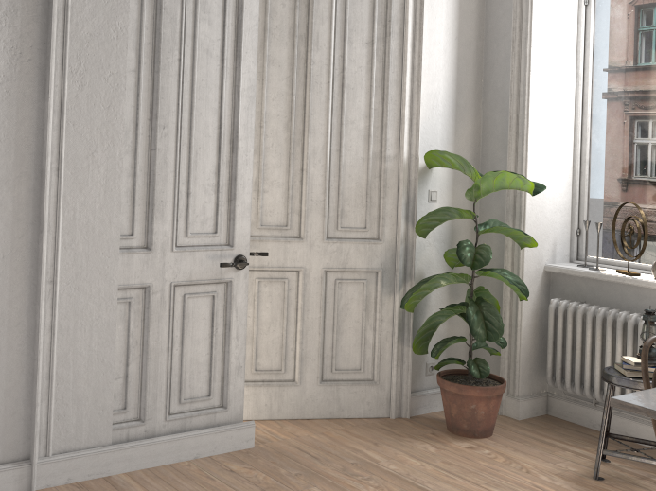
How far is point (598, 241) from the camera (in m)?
5.047
